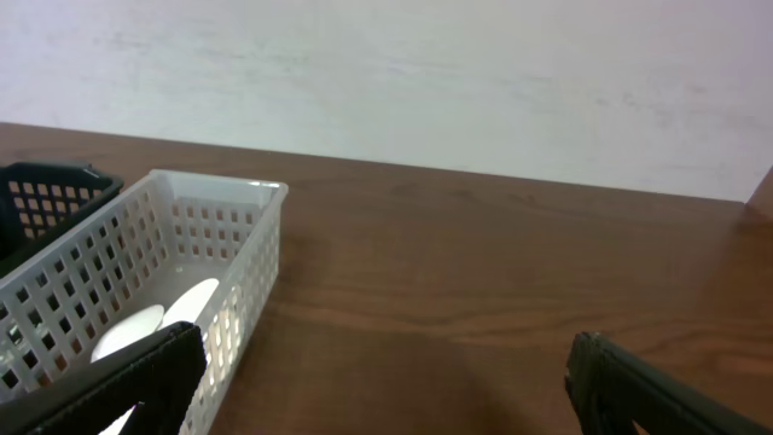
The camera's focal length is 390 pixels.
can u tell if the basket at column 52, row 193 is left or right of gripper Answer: left
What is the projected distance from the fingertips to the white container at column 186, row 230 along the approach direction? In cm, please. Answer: 24.5
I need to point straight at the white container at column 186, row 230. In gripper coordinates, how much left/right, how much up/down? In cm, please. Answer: left: 18.0 / down: 8.8
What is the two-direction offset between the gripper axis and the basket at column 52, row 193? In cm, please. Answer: left: 28.6 / down: 5.1
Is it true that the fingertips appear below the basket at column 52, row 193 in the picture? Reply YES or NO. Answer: YES
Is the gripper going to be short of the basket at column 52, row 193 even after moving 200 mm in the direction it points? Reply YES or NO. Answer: YES
